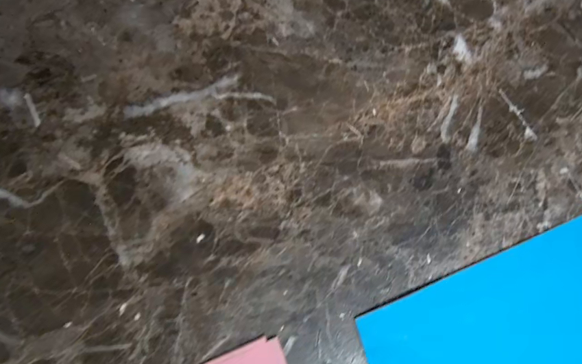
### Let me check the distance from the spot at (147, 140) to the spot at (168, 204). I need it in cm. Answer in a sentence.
The estimated distance from the spot at (168, 204) to the spot at (147, 140) is 2.7 cm.

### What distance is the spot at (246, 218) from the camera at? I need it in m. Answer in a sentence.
Relative to the camera, the spot at (246, 218) sits at a depth of 0.226 m.

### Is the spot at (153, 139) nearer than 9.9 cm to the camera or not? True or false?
false

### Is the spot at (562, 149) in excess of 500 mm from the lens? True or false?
false

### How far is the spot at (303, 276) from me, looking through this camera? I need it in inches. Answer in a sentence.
The depth of the spot at (303, 276) is 9.1 in.

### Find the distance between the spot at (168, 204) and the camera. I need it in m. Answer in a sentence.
The spot at (168, 204) is at a depth of 0.224 m.

